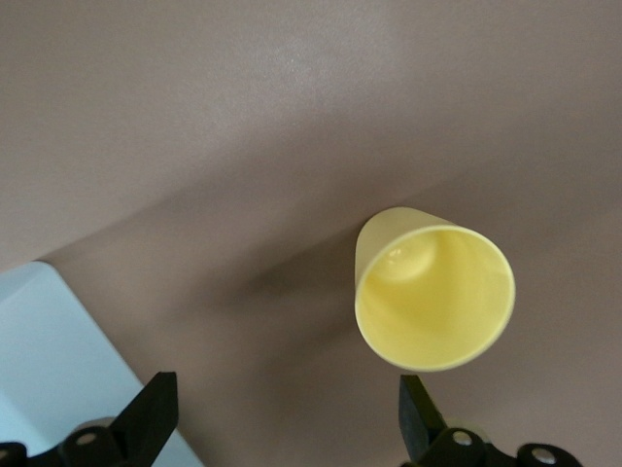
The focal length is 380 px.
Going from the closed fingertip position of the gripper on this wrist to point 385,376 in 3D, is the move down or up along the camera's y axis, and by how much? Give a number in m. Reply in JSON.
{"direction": "down", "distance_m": 0.045}

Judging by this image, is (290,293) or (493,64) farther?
(290,293)

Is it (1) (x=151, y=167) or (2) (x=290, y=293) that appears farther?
(2) (x=290, y=293)

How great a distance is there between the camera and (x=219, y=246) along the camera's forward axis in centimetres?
25.6

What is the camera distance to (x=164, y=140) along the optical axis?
0.234m

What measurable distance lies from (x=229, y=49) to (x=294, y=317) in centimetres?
18.1

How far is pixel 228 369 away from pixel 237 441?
7.0cm

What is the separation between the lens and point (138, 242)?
0.833ft

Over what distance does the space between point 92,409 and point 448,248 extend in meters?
0.243

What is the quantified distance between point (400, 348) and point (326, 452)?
0.531 feet

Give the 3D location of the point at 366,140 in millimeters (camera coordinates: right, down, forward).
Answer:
(33, -61, 237)

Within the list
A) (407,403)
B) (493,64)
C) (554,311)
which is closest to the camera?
(407,403)

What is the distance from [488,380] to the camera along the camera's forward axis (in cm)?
29.5

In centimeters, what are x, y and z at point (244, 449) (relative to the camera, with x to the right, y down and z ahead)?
(-5.8, 17.5, 31.0)

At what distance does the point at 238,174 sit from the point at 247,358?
138 millimetres

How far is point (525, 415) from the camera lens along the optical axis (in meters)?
0.307

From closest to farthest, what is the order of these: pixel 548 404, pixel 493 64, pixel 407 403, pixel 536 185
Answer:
1. pixel 407 403
2. pixel 493 64
3. pixel 536 185
4. pixel 548 404

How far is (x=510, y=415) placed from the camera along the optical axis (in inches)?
12.07

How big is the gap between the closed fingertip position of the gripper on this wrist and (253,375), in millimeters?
136

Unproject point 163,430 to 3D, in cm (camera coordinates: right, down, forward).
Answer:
(-5.5, 7.0, 13.6)

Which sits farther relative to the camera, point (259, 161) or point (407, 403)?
point (259, 161)

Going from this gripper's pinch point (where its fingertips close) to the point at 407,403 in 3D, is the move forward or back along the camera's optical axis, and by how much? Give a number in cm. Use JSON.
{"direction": "back", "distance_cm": 3.0}

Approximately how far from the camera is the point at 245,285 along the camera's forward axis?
0.265m

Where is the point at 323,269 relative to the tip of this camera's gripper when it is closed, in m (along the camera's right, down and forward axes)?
(0.017, -0.040, 0.099)

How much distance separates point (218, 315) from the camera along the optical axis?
27.2cm

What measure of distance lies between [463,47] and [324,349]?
0.222 meters

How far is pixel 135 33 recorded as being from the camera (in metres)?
0.216
